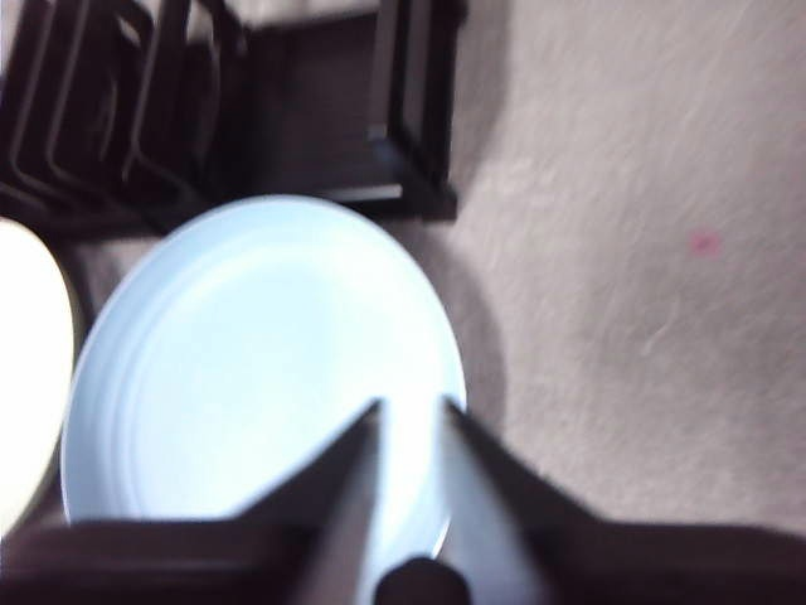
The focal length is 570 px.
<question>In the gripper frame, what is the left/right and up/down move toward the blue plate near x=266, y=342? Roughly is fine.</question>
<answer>3 inches left; 2 inches down</answer>
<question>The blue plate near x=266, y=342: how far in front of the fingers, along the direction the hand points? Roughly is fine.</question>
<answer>~5 inches</answer>
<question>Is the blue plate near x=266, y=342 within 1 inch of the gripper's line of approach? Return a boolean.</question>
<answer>False</answer>
